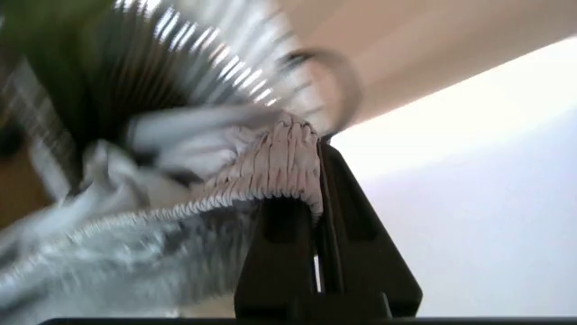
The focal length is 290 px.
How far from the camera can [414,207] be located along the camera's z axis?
652mm

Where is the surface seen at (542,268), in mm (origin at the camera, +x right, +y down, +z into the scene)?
(418, 173, 469)

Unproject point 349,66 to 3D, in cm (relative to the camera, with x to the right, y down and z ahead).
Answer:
(16.7, -25.2, 76.6)

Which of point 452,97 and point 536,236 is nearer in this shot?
point 536,236

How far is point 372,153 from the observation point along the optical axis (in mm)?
812

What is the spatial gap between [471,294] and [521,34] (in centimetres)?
49.8

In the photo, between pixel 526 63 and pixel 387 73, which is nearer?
pixel 526 63

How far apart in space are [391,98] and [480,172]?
0.30 meters

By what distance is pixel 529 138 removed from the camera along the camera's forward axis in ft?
1.75

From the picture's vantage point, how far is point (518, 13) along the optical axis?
0.54 metres

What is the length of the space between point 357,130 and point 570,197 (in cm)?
51.6

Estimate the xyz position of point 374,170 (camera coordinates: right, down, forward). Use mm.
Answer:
(237, 20, 782)

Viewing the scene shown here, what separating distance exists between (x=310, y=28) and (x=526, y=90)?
46.9 cm

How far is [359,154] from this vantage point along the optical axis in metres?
0.84

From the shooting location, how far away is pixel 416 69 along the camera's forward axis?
0.70m

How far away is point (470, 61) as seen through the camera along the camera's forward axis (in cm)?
62.6

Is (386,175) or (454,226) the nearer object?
(454,226)

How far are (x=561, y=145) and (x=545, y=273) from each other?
0.22 metres

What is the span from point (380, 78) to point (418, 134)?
6.83 inches

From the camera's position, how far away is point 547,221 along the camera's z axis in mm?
477

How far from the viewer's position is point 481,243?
531 mm
